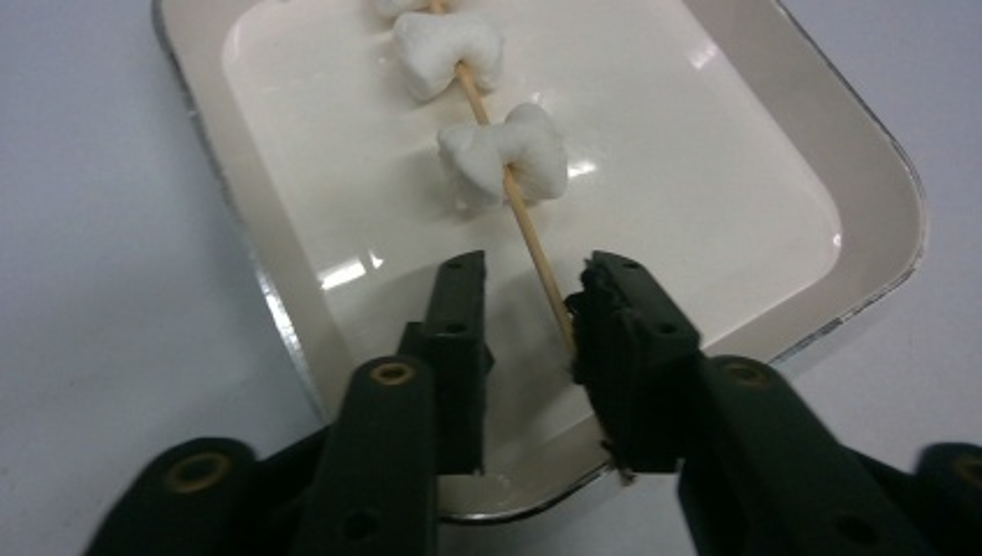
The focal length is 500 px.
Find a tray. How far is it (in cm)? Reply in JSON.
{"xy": [744, 179], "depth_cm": 13.8}
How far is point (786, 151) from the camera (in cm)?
14.2
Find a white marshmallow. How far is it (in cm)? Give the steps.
Position in the image: (438, 40)
Opposite edges: (399, 57), (501, 57)
Apparent size = 501 - 399 = 102 px
Real size ≈ 2.6 cm
Distance from the camera = focal length * real size / apparent size = 500 * 2.6 / 102 = 12.7 cm
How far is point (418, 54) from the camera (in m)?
0.12
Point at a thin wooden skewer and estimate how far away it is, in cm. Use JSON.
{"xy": [464, 77], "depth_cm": 12.7}
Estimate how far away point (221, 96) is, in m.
0.12
